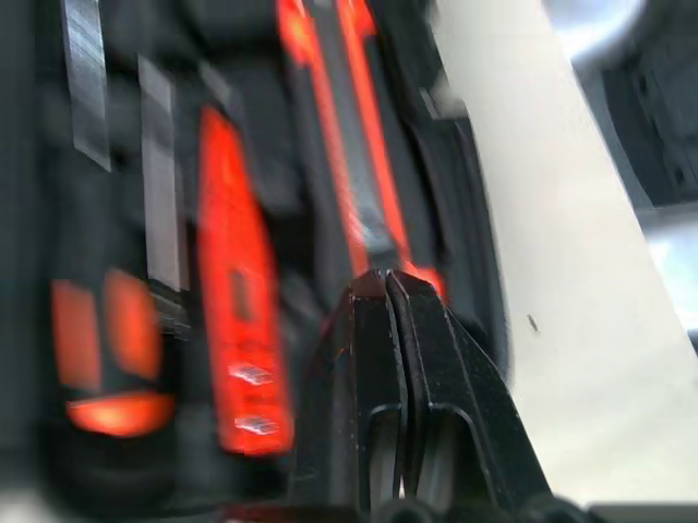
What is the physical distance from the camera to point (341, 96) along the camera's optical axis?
143 millimetres

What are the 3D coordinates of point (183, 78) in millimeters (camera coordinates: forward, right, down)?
(148, -57, -64)

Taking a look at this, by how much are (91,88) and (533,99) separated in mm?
165

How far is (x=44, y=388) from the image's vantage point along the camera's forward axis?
0.12 m

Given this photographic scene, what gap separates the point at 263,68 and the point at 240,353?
0.323 ft

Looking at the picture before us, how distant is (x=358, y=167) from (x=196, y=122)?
0.184ft

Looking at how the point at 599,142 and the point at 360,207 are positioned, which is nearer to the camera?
the point at 360,207

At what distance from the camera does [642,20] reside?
0.32 meters

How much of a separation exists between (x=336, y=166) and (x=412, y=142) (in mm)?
26

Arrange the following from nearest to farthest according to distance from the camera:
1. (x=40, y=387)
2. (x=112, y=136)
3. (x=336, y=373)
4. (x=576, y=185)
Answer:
(x=336, y=373) < (x=40, y=387) < (x=112, y=136) < (x=576, y=185)

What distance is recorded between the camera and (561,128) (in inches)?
6.71

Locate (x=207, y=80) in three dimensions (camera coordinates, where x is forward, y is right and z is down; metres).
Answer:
(0.150, -0.049, -0.064)

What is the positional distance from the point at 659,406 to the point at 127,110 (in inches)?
8.19

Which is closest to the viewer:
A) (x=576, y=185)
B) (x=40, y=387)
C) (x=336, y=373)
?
(x=336, y=373)

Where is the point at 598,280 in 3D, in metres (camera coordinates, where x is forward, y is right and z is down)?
(0.157, 0.091, 0.006)

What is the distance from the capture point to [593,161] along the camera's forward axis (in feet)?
0.55

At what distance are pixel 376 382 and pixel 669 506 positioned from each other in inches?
1.52

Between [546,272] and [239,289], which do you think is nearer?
[239,289]

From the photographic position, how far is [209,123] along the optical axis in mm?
143

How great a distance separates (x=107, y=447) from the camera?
0.12 m

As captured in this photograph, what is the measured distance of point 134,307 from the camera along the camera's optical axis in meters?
0.13

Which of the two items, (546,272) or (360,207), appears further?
(546,272)

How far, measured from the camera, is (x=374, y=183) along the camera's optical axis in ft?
0.45
